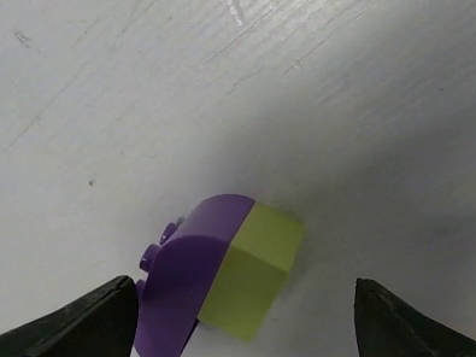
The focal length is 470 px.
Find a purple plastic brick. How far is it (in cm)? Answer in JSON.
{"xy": [182, 267], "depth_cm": 14.4}
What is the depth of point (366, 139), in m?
0.145
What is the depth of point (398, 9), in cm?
12.7
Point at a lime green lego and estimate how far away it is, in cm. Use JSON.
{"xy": [258, 262], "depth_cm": 13.8}
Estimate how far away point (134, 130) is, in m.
0.162
